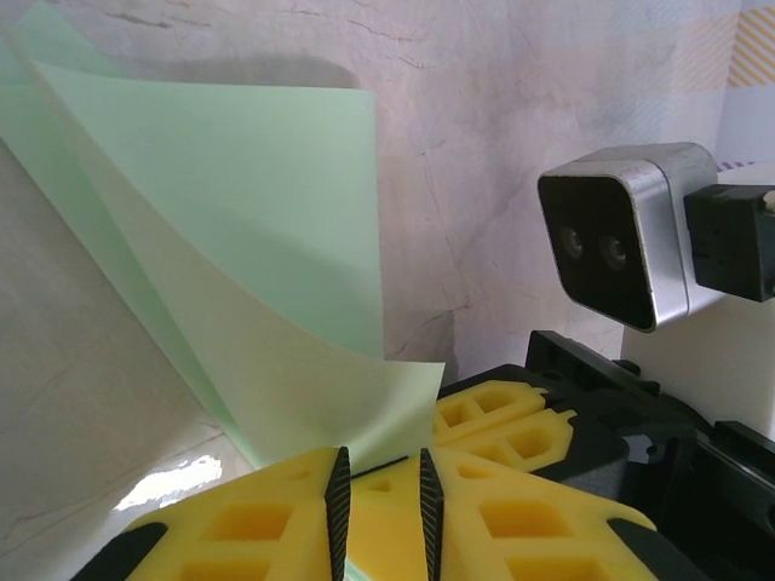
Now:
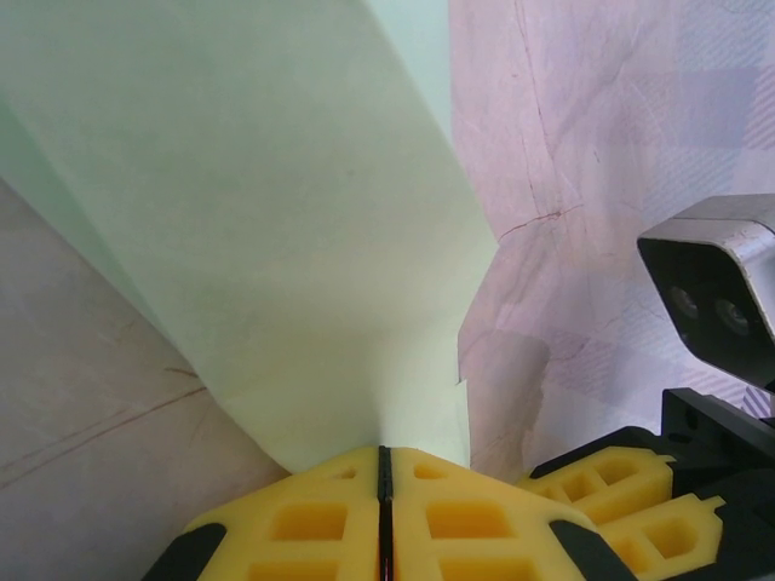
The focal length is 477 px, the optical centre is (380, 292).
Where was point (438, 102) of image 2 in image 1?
[374, 242]
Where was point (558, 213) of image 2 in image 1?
[466, 306]
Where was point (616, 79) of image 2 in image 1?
[506, 209]
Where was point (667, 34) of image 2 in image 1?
hidden
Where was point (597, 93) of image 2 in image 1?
[491, 220]
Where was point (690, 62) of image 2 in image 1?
hidden
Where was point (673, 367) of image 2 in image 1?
hidden
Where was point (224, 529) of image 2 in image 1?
on the gripper
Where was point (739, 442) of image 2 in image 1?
moved
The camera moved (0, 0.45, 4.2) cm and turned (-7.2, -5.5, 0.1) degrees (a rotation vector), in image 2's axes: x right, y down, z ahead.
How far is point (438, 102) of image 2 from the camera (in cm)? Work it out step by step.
Same point in image 1: (374, 242)
Lens distortion: small
With the camera's turn undone = (374, 242) rotated by (7.2, 5.5, -0.1) degrees = (420, 180)
Disparity in y = 180 - 102 = 78 px
Pixels from centre = 180 - 292 = -112 px
Depth = (focal length * move down - pixels from centre * move ahead) / disparity = (477 * 0.45 - (-112) * 4.2) / 78 = (214.65 - (-470.4)) / 78 = 685.05 / 78 = 8.8 cm
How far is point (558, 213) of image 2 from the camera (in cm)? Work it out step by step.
Same point in image 1: (466, 306)
Lens distortion: small
With the camera's turn undone = (466, 306) rotated by (7.2, 5.5, -0.1) degrees = (515, 245)
Disparity in x = 515 - 558 = -43 px
Pixels from centre = 515 - 380 = 135 px
Depth = (focal length * move right - pixels from centre * move ahead) / disparity = (477 * 0 - 135 * 4.2) / (-43) = (0 - 567) / (-43) = -567 / (-43) = 13.2 cm
